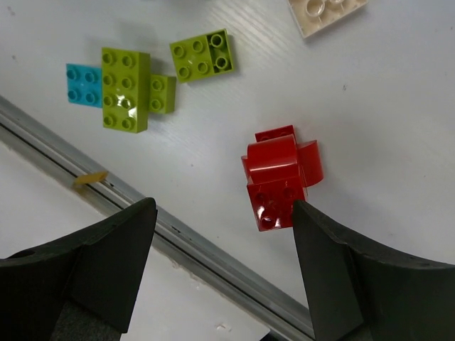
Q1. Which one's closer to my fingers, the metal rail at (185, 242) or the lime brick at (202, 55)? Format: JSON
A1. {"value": "lime brick"}

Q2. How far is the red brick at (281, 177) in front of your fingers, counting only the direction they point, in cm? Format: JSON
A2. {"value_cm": 1.9}

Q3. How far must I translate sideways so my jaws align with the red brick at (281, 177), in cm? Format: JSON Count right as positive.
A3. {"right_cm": 3.3}

